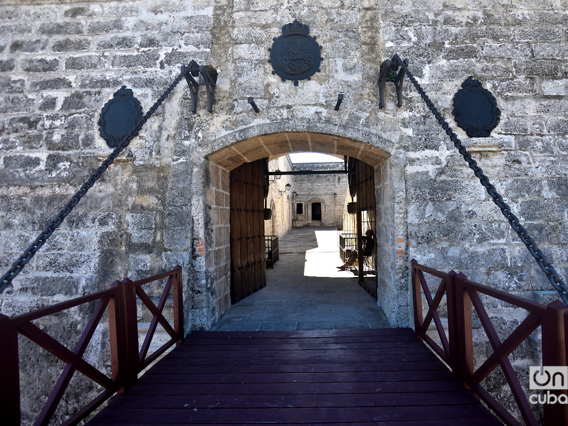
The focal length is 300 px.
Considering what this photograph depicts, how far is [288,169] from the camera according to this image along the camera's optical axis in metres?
17.7

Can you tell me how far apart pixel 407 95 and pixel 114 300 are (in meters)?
3.31

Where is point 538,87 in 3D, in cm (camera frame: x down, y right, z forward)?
(-133, 271, 316)

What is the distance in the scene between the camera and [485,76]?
319 cm

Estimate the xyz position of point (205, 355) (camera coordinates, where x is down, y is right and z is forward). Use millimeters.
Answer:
(1241, -684, 2638)

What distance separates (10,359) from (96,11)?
3.71 metres

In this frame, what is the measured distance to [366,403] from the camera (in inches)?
75.2

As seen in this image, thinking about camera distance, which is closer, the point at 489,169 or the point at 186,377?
the point at 186,377

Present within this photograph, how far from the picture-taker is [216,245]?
11.7 feet

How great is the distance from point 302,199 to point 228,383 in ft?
71.0

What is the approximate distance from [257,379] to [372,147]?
2467 mm

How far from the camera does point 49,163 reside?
3.34 meters

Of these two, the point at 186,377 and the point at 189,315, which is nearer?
the point at 186,377

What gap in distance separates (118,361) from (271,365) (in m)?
1.11

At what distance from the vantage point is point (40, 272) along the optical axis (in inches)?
128

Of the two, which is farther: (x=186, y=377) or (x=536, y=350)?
(x=536, y=350)

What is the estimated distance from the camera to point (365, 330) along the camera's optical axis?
3.06 meters

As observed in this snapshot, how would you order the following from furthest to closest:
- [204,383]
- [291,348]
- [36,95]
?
[36,95] > [291,348] > [204,383]

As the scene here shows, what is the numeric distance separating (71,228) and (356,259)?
5269 mm

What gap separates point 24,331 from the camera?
1469 mm

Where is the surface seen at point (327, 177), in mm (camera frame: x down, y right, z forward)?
(-2696, 3305, 22832)

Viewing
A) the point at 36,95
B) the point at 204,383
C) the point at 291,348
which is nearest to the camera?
the point at 204,383

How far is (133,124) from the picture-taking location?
10.9 feet
